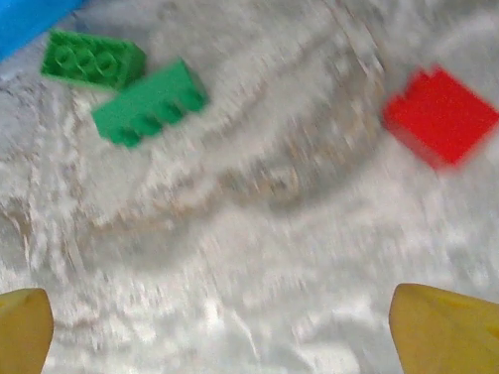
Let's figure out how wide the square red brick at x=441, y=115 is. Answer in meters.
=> That'd be about 0.041 meters.
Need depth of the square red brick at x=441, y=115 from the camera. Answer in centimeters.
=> Roughly 18.0 centimeters.
